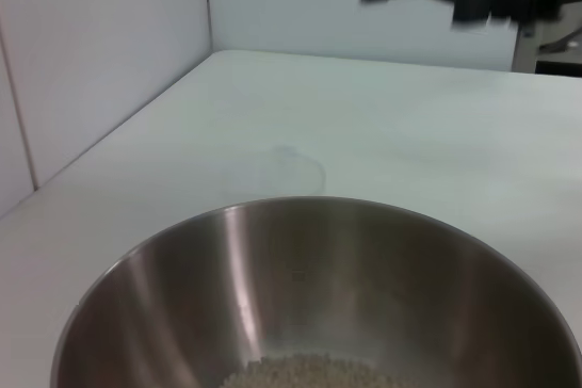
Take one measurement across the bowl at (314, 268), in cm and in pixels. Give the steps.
Physical size ≈ 22.5 cm
Edge pixels: (81, 301), (551, 301)
Size in pixels = 551 − 81 = 470 px
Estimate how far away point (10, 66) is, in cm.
53.2
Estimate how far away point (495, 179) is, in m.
0.577
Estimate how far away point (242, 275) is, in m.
0.393
